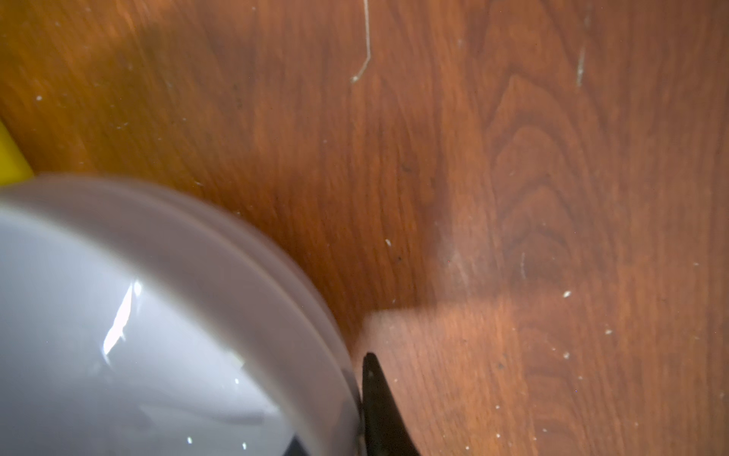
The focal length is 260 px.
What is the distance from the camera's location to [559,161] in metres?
0.09

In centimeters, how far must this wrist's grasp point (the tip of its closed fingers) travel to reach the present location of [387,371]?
4.0

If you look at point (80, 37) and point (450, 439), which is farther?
point (450, 439)

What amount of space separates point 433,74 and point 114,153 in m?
0.14

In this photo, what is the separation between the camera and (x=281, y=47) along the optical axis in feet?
0.30

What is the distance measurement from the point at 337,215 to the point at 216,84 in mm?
66

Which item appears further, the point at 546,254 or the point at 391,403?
the point at 546,254

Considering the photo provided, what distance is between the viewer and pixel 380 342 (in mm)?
121

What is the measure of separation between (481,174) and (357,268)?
60 mm

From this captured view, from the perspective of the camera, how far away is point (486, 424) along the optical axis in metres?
0.12

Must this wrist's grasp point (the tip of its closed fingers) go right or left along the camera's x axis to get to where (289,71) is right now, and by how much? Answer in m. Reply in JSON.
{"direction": "left", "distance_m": 0.021}

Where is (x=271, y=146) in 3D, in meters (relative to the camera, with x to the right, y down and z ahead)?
(-0.031, -0.028, 0.102)

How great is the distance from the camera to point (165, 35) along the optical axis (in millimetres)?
95

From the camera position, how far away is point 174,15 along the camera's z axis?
0.09 meters

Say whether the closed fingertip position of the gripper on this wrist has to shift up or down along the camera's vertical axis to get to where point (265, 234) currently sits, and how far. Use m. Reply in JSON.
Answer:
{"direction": "up", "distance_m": 0.046}

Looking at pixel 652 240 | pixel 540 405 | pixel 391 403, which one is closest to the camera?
pixel 391 403

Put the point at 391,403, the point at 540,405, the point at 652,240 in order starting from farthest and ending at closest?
the point at 540,405, the point at 652,240, the point at 391,403

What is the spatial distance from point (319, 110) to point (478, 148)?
5.9 cm

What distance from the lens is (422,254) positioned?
0.11 meters

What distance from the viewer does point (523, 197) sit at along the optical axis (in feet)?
0.31

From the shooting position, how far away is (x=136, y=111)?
0.10m

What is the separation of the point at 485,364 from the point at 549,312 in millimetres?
35

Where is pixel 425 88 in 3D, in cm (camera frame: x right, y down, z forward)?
(2.6, -4.3, 8.8)

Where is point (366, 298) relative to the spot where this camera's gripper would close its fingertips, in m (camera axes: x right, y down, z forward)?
(0.008, -0.018, 0.021)

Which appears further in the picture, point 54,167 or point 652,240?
point 54,167

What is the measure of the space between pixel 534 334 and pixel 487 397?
0.04m

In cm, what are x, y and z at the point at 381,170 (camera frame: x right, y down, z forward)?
(1.2, -1.9, 9.8)
